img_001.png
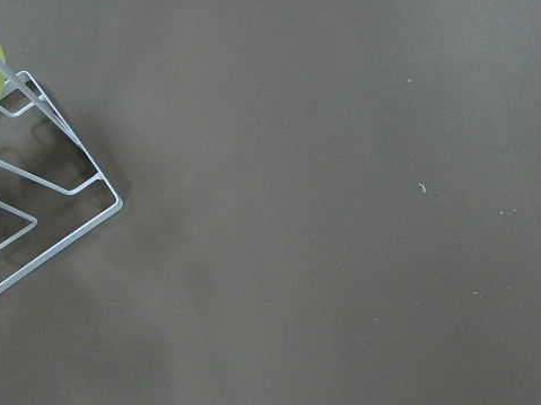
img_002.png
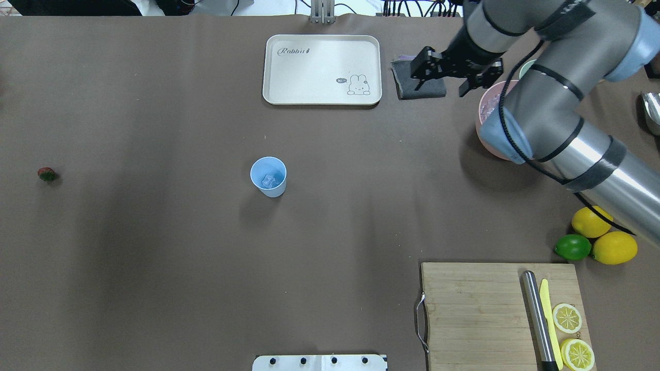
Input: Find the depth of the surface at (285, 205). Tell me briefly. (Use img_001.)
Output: Roughly 395 mm.
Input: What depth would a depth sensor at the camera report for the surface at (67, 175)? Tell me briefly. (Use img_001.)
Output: 393 mm from the camera.
